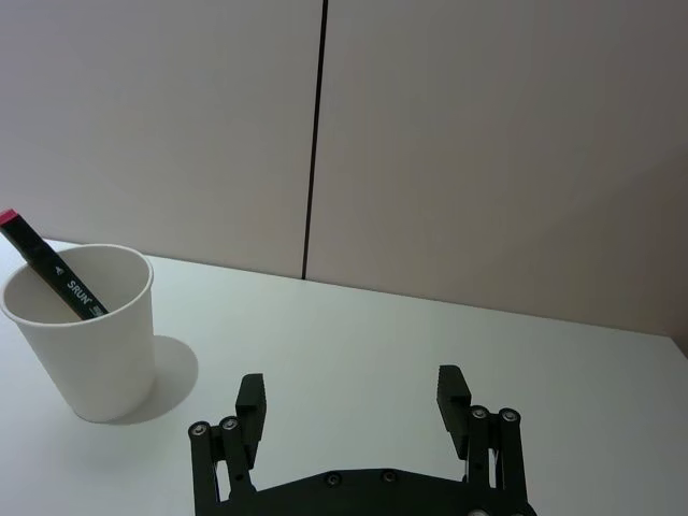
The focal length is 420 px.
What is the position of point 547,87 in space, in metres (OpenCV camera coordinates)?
(0.166, -0.138, 0.339)

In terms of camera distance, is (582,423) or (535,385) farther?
(535,385)

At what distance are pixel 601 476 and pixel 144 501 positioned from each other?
345mm

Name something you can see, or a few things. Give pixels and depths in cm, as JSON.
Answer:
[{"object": "pen holder", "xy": [91, 344], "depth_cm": 26.4}]

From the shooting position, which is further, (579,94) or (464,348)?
(464,348)

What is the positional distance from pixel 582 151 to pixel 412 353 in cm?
23.8

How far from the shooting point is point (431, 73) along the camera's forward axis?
345 millimetres

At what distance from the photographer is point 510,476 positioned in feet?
0.426

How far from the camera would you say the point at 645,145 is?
355 millimetres

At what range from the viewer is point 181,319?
16.46 inches

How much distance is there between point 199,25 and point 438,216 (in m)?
0.272

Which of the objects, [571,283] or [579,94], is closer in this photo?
[579,94]

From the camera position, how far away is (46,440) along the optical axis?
1.012ft

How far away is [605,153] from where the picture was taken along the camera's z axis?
0.363 m

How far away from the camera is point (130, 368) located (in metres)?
0.303

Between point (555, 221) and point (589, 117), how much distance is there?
10.1cm

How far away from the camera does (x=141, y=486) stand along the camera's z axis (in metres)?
0.289

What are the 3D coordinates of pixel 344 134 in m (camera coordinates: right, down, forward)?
(0.002, -0.113, 0.385)
